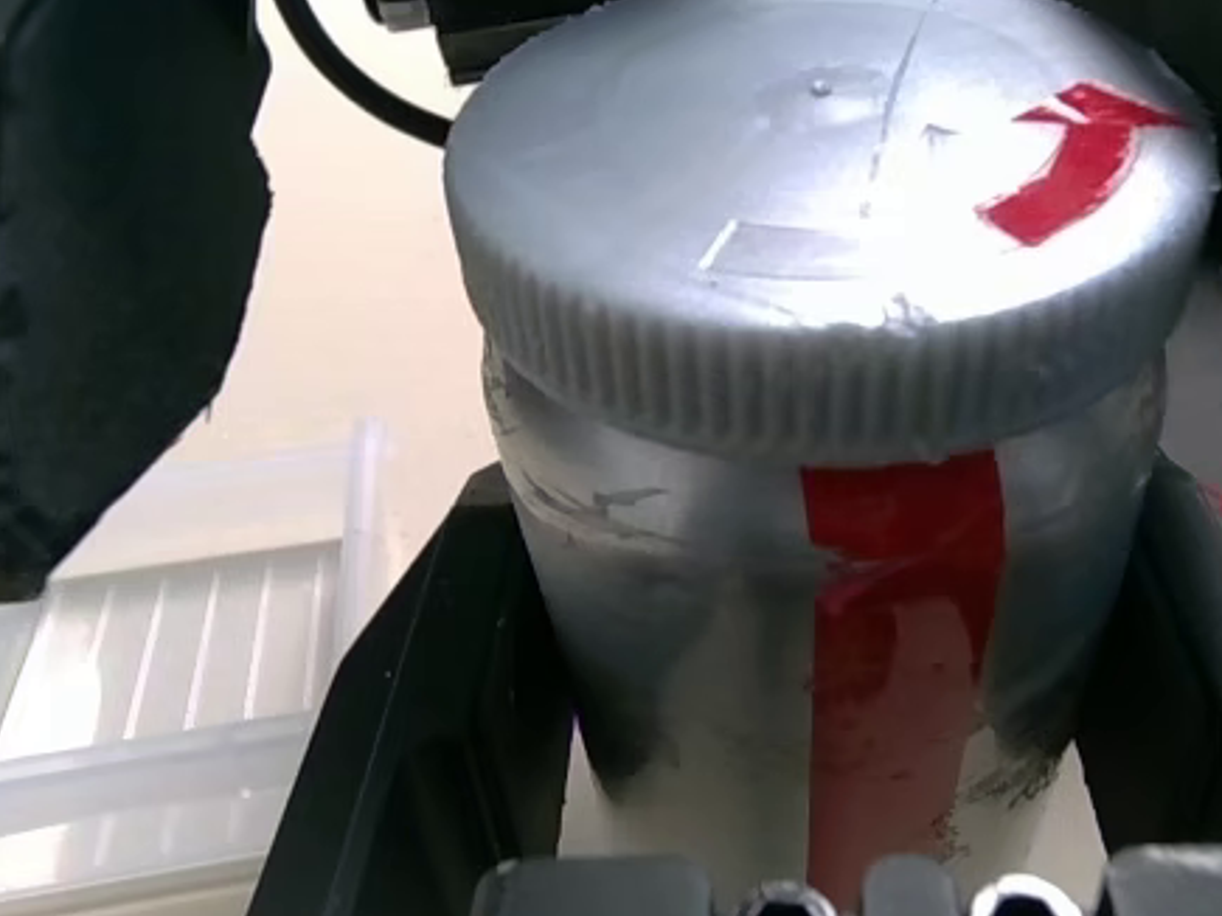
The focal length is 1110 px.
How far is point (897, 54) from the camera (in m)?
0.090
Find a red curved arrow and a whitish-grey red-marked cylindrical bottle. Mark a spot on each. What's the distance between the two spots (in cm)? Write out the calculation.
Red curved arrow: at (1102, 119), depth ≈ 8.2 cm
Whitish-grey red-marked cylindrical bottle: at (827, 245), depth ≈ 7.3 cm
Offset across the image ≈ 2.4 cm
Depth offset = 8.2 − 7.3 = 0.9 cm
Distance = √(offset across the image² + depth offset²) = √(2.4² + 0.9²) = 2.6 cm
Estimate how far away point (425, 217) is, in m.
0.423
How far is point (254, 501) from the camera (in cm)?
30.1
